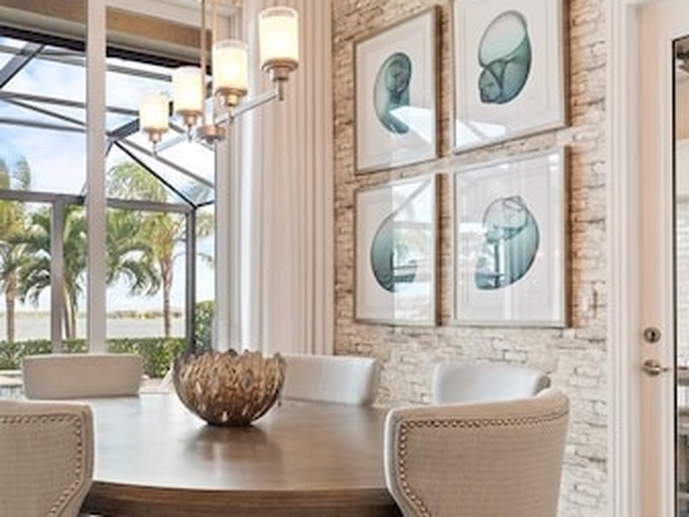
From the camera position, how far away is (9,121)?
11.8 feet

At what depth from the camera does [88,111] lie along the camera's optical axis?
3869mm

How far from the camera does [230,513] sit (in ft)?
4.25

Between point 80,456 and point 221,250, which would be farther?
point 221,250

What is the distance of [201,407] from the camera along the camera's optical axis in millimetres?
2050

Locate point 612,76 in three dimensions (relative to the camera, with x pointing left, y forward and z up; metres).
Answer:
(-1.07, 3.31, 0.73)

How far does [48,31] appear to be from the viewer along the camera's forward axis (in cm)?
381

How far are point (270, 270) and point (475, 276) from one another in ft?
3.85

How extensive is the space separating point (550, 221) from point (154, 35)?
2421 millimetres

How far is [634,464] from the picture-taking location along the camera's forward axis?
3.15m

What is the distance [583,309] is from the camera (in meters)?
3.35

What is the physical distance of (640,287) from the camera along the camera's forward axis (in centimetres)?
322

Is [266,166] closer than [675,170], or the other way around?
[675,170]

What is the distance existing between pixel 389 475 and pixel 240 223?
3.22 meters

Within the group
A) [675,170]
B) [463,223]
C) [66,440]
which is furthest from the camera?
[463,223]

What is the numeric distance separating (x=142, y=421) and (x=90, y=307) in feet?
6.23

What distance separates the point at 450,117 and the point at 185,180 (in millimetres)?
1532

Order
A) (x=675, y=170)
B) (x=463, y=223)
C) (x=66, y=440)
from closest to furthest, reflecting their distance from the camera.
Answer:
(x=66, y=440), (x=675, y=170), (x=463, y=223)

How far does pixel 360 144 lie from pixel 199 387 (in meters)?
2.66

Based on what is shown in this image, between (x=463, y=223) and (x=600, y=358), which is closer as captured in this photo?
(x=600, y=358)

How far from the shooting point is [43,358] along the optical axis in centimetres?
277

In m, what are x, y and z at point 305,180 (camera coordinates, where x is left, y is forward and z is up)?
(0.25, 4.47, 0.46)

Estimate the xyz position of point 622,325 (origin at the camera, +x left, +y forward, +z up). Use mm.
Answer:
(-1108, 3186, -286)
